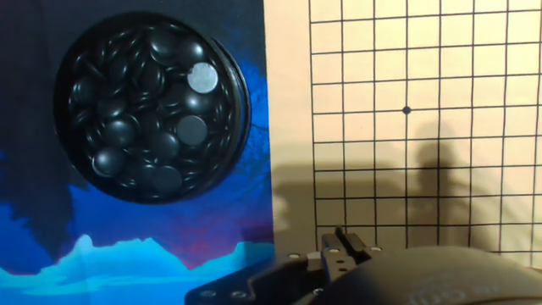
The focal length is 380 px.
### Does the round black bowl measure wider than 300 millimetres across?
No.

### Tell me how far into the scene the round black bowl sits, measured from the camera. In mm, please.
Looking through the camera, the round black bowl is about 268 millimetres away.

